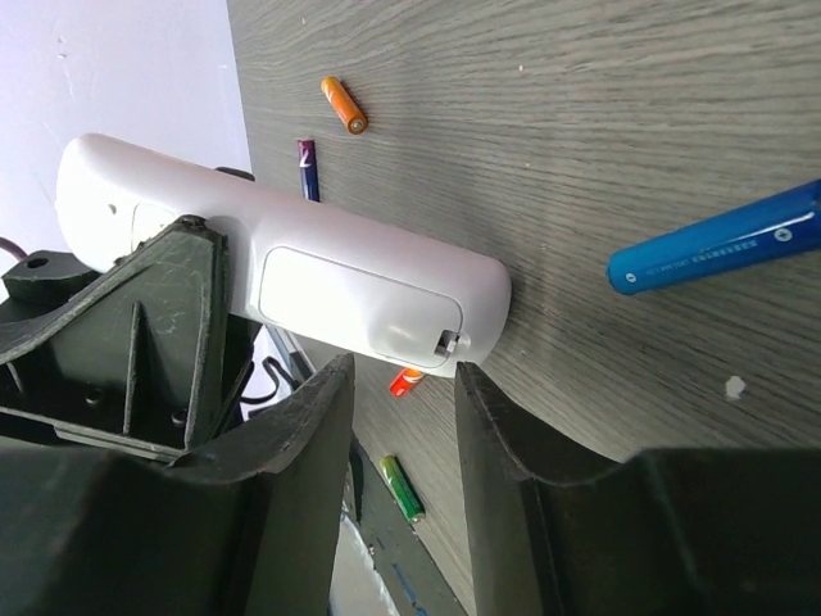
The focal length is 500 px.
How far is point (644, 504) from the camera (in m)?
0.04
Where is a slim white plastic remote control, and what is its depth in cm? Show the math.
Pixel: (354, 282)
Edge pixels: (56, 190), (501, 326)
Size in the image = sqrt((501 - 56)^2 + (326 - 190)^2) = 465 px
Actual size ≈ 13.7 cm
Depth = focal length * actual size / size in the image = 500 * 13.7 / 465 = 14.7 cm
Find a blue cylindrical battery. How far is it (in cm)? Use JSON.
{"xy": [779, 225], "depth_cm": 7.6}
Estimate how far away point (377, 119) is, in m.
0.23
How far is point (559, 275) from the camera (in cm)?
13.8
